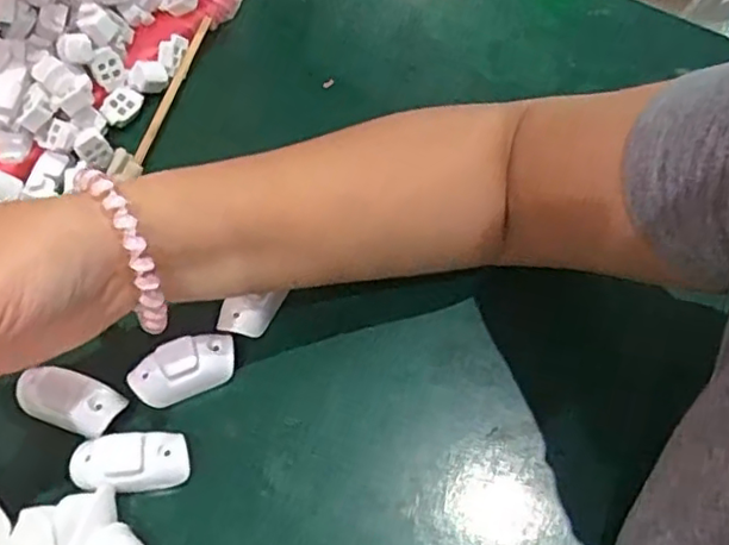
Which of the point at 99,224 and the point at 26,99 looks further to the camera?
the point at 26,99

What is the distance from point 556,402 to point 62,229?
0.809ft

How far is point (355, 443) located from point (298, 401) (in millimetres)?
36

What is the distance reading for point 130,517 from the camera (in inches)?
13.08

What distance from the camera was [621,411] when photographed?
0.350 meters

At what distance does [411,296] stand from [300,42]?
8.70 inches

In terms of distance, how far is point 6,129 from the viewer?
40.7 centimetres

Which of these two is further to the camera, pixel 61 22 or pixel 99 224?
pixel 61 22

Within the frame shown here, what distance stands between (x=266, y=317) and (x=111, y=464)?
101 millimetres

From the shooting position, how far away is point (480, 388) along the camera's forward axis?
36.8cm

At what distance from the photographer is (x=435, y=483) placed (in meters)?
0.347

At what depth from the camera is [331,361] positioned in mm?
374

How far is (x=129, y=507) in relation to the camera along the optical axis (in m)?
0.334

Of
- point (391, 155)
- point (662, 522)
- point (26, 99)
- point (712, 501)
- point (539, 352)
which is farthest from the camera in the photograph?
point (26, 99)

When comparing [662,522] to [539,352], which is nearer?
[662,522]

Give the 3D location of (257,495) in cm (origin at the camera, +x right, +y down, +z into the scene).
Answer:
(-5.0, 10.6, 34.1)

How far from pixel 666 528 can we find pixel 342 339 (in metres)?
0.184

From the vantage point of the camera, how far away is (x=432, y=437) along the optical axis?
1.176 ft

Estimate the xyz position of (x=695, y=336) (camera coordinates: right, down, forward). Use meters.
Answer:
(0.162, 0.031, 0.341)

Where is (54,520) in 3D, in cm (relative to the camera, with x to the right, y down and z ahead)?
(-13.6, 10.9, 31.7)

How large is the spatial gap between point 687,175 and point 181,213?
193mm

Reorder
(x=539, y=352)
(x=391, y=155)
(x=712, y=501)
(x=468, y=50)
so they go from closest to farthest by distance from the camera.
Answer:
(x=712, y=501) → (x=391, y=155) → (x=539, y=352) → (x=468, y=50)

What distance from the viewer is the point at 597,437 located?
0.350 m
